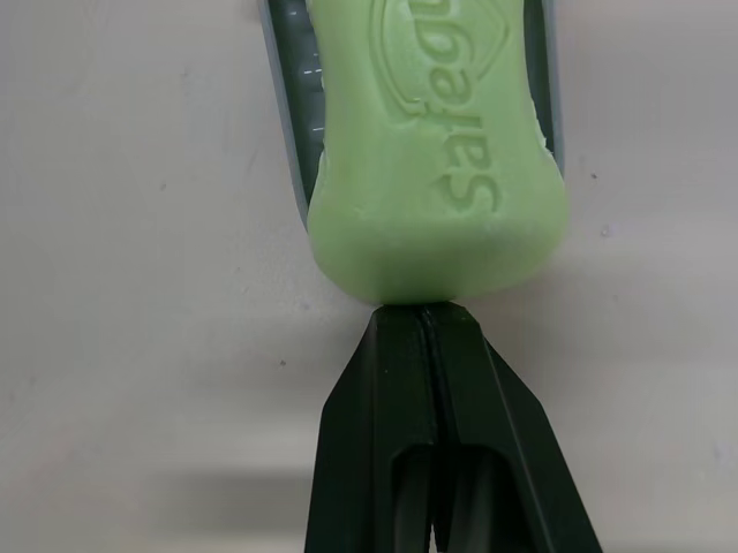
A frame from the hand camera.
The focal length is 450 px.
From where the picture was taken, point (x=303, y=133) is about 10 cm away.
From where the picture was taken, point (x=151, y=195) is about 11 cm away.
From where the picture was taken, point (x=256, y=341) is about 11 cm away.
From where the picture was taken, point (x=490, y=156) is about 7 cm away.
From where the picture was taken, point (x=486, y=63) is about 7 cm away.
